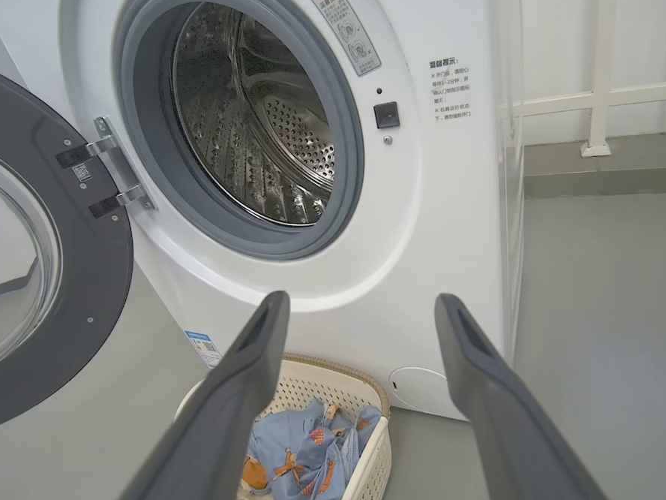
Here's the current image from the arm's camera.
Work out how much farther the point at (546, 73) lies from the camera than the point at (661, 347) does. I need it in cm.
=> 35.3
From the camera, how far is the point at (158, 346) (cm)?
=> 87.1
Of the point at (213, 314) and the point at (60, 414), which sits deeper in the scene?
=> point at (60, 414)
How far away does the point at (573, 411) sit from the point where this was shot (cm)?
=> 48.4
how far between the point at (213, 314) and the point at (573, 411)
I need it in cm.
=> 55.1
